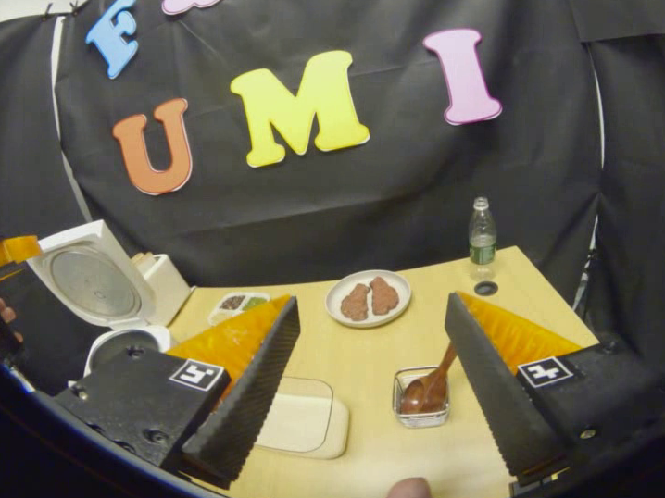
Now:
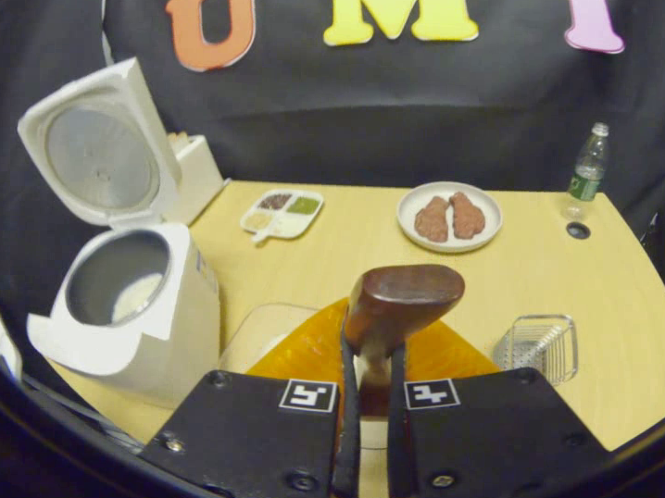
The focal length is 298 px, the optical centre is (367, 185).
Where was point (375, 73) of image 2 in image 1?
[294, 186]
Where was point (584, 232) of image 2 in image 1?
[493, 288]
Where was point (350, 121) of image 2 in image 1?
[281, 228]
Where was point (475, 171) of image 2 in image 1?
[394, 252]
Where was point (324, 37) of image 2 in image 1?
[247, 161]
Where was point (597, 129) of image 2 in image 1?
[478, 203]
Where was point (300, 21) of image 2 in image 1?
[225, 146]
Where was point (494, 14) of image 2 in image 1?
[380, 112]
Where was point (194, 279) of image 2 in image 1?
hidden
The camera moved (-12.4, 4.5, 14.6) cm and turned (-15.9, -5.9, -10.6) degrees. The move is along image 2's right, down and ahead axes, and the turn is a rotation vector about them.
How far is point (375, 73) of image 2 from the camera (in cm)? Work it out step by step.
Same point in image 1: (294, 186)
Lens distortion: too large to triangulate
Estimated depth ≈ 65.8 cm
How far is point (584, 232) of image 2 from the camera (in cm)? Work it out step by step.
Same point in image 1: (493, 288)
Lens distortion: too large to triangulate
Estimated depth ≈ 46.1 cm
